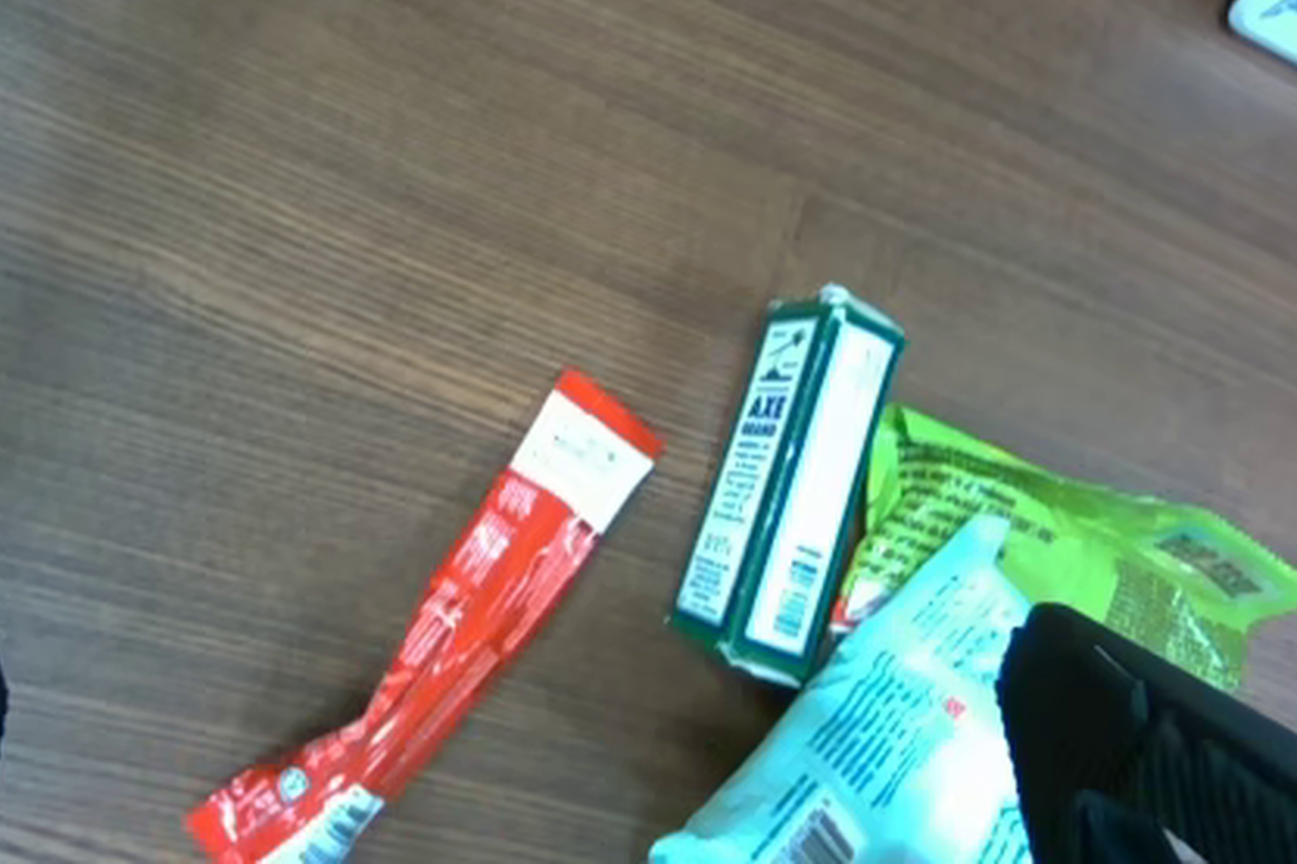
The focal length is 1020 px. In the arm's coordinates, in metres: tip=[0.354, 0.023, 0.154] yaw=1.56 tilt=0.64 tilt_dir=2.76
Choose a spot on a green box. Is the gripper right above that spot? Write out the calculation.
Green box: at (765, 569)
Going straight down, the gripper lands at: (329, 525)
Offset right in the picture ≈ 0.103 m
Offset up in the picture ≈ -0.009 m
Picture right, in the arm's axes = (cos(yaw), sin(yaw)) = (cos(1.56), sin(1.56)) = (0.011, 1.000)
Picture up, in the arm's axes = (-sin(yaw), cos(yaw)) = (-1.000, 0.011)
Move = offset right × picture right + offset up × picture up = 0.103 × (0.011, 1.000) + (-0.009) × (-1.000, 0.011) = (0.010, 0.103) m
Target = tip + move = (0.354, 0.023) + (0.010, 0.103) = (0.364, 0.126) m
Length of the move = √(0.010² + 0.103²) = 0.103 m
Lined up (within 0.02 m)? 0.103 ≥ 0.02, so no
